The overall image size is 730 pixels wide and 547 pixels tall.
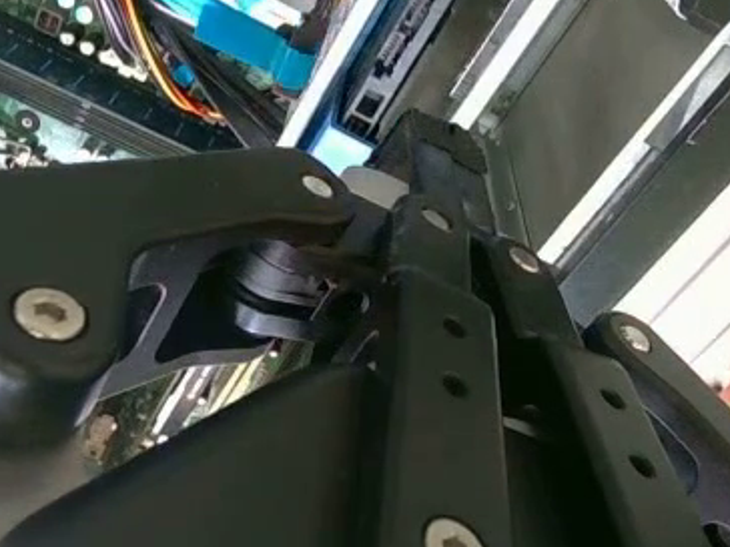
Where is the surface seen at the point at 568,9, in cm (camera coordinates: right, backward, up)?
(9.0, -34.1, 11.7)

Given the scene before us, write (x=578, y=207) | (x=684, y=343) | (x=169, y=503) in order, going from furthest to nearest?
(x=684, y=343), (x=578, y=207), (x=169, y=503)

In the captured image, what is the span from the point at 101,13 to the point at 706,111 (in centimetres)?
21.4

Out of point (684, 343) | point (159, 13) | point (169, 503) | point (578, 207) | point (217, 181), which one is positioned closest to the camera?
point (169, 503)

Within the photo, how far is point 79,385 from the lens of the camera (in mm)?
72

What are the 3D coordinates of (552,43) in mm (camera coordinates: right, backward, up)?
(85, -350, 104)

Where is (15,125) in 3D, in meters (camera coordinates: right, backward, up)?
(-0.169, -0.379, 0.072)

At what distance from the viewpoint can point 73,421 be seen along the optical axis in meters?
0.075

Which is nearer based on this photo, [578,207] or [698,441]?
[698,441]

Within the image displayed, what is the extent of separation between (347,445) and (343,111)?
150 millimetres

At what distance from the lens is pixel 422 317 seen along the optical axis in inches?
3.72

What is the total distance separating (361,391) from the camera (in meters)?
0.090

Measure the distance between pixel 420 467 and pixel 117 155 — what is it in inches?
13.69

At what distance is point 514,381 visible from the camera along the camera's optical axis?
0.374 ft

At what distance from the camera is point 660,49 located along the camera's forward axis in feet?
0.804

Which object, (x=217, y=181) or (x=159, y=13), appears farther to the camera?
(x=159, y=13)

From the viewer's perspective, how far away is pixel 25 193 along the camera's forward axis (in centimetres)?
8.6

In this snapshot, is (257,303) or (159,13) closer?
(257,303)

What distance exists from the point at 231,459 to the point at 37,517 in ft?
0.058

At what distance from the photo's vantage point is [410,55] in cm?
20.8

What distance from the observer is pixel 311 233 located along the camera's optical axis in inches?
4.41

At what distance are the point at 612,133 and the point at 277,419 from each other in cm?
21.1

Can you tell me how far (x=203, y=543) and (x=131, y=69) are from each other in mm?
302
